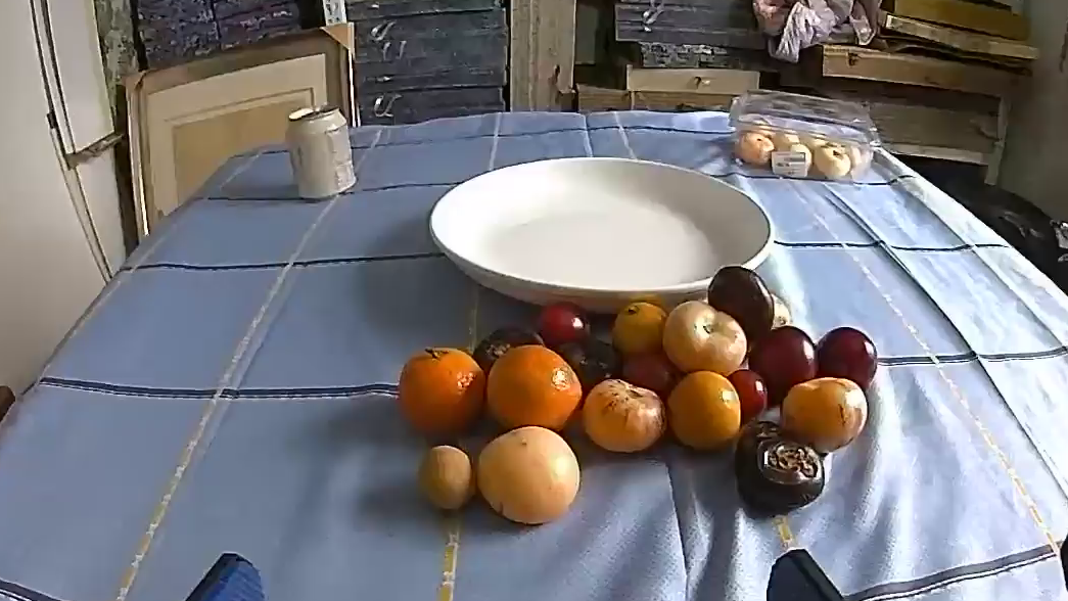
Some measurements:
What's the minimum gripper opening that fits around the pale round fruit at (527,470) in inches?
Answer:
1.8in
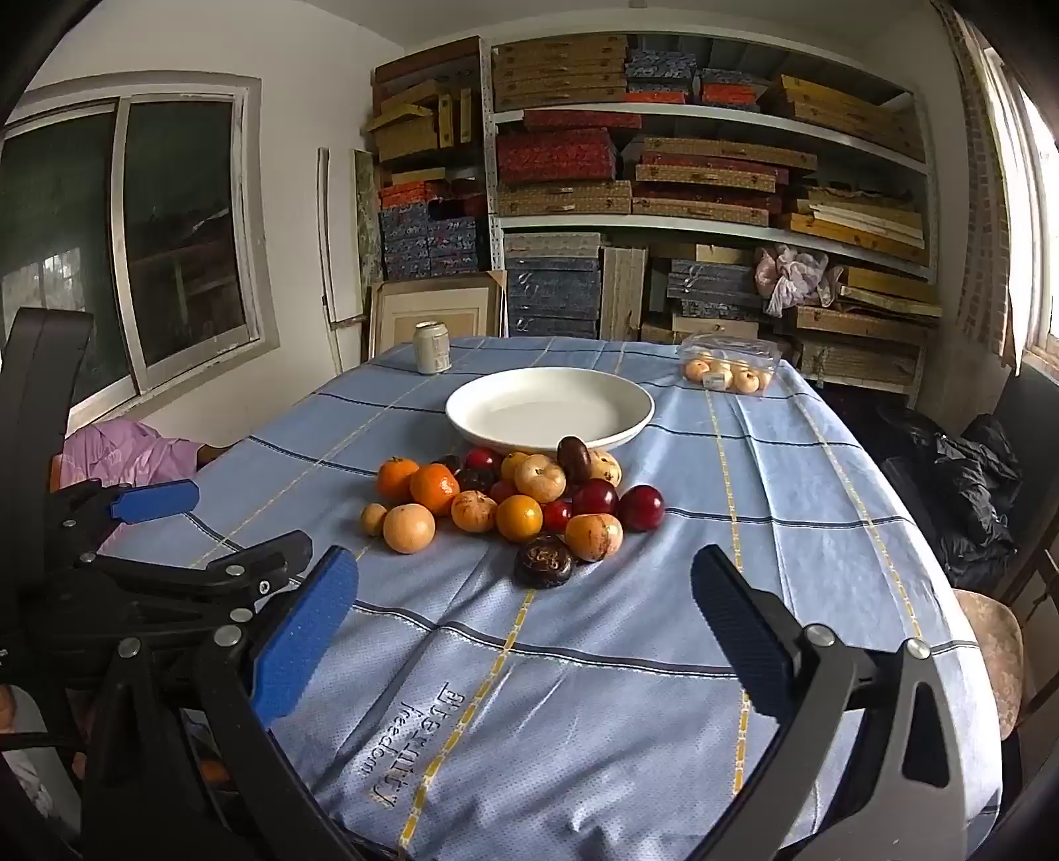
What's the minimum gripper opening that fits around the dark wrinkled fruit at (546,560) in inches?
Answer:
1.7in
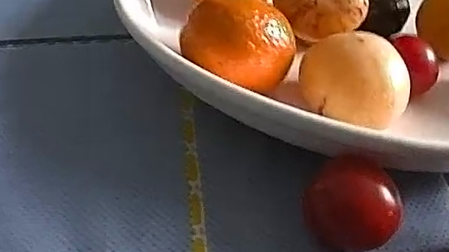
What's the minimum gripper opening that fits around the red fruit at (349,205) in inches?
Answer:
1.3in
